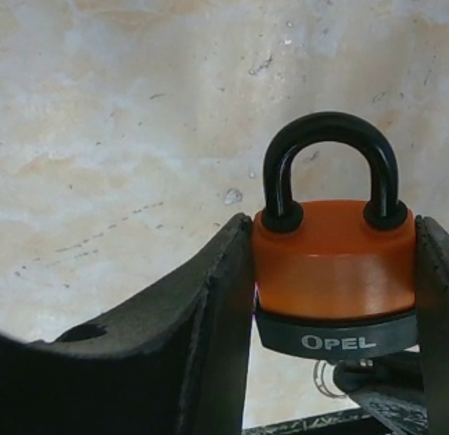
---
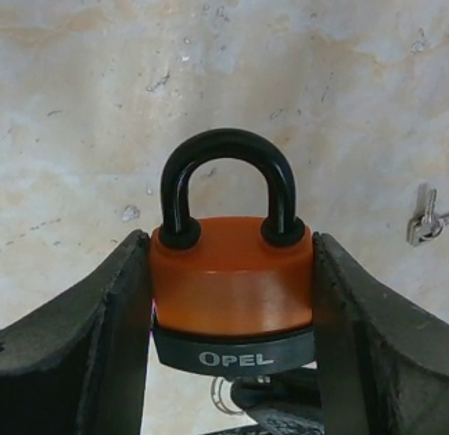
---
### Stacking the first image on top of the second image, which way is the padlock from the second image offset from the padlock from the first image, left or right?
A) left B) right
A

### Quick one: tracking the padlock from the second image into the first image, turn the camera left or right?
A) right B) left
A

